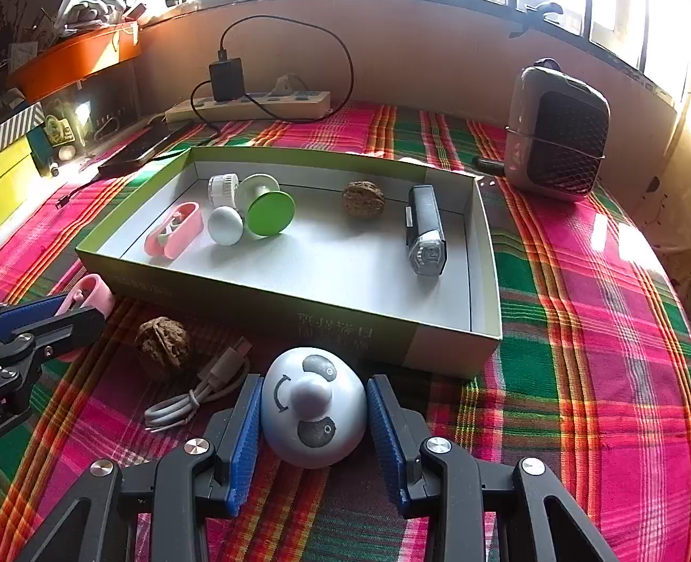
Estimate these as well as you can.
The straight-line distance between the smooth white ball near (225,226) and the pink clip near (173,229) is 4 cm.
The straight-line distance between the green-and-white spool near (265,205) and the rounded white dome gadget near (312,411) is 14 cm.
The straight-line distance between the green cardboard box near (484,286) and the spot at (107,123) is 63 cm.
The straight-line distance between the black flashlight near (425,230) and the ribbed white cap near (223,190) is 14 cm.
